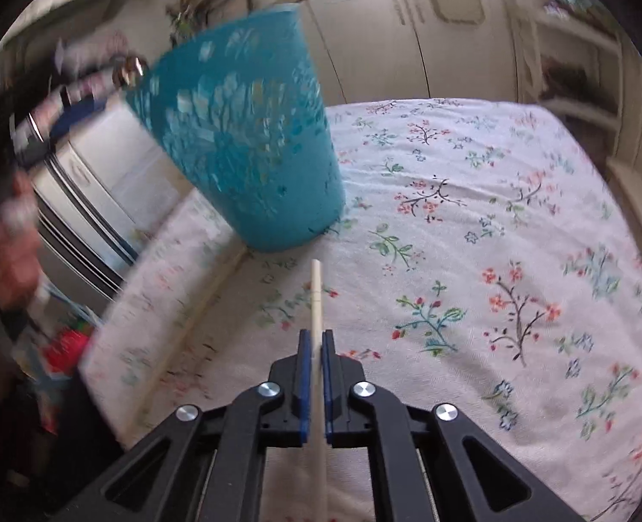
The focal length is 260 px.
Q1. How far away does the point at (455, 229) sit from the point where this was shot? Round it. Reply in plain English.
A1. The distance between the lens and the point at (455, 229) is 16cm.

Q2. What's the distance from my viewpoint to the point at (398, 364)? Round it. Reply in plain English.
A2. From the viewpoint of this photo, the point at (398, 364) is 12cm away.

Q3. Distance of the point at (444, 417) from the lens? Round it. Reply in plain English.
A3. In this image, the depth of the point at (444, 417) is roughly 6cm.

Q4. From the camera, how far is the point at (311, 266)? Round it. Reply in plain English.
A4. Seen from the camera, the point at (311, 266) lies at a depth of 18cm.

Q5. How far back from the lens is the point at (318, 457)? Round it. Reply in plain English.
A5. The point at (318, 457) appears at a camera distance of 10cm.

